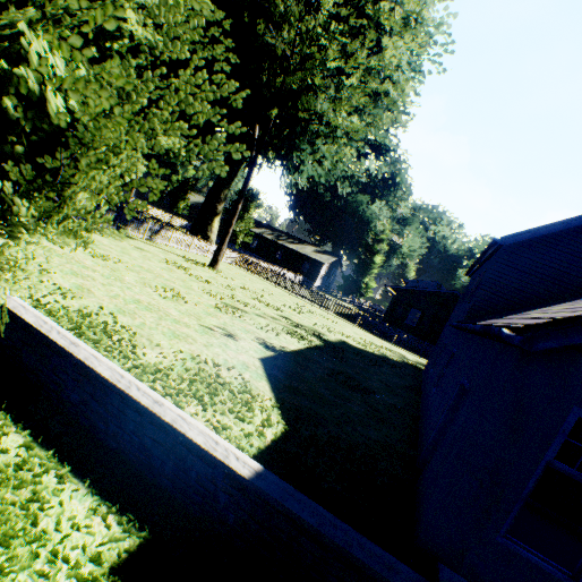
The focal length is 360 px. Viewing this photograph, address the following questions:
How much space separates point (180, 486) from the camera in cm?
404

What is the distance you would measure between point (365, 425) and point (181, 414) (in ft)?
20.0

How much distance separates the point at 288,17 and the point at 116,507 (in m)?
23.0

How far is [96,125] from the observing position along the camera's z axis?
8.86 ft

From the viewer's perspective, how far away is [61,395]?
15.7 feet

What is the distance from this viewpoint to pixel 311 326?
67.9 ft

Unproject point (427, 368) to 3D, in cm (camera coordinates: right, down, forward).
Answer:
(764, 438, 1994)

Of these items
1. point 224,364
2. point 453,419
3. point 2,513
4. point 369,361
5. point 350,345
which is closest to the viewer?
point 2,513

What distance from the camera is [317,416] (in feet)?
27.2

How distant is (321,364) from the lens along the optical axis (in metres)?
13.2

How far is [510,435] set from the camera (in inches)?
185

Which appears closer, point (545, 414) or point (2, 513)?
point (2, 513)

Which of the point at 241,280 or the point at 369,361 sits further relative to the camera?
the point at 241,280

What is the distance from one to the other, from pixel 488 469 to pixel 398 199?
77251mm

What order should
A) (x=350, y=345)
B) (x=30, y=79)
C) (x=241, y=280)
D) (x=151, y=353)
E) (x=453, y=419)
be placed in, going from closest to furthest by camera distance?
(x=30, y=79) → (x=453, y=419) → (x=151, y=353) → (x=350, y=345) → (x=241, y=280)

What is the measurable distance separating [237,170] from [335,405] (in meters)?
36.2

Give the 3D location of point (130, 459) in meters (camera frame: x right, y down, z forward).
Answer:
(-1.94, 2.05, 4.31)

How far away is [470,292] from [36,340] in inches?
660

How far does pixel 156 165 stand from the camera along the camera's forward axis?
2.95 m

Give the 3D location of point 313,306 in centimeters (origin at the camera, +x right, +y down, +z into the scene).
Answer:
(197, 144, 3210)

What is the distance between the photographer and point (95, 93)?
112 inches

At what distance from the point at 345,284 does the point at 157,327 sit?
180 feet

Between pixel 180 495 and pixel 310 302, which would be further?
pixel 310 302
